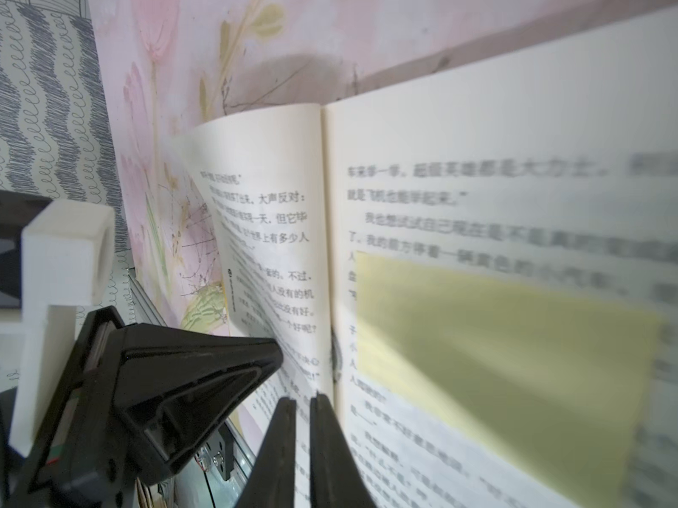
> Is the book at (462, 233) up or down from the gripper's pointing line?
Up
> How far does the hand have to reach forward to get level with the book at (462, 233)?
1.1 cm
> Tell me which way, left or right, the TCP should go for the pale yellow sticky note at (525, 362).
Right
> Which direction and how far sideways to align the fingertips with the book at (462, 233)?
Right: 4.5 cm
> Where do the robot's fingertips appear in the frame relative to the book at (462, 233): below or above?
Below
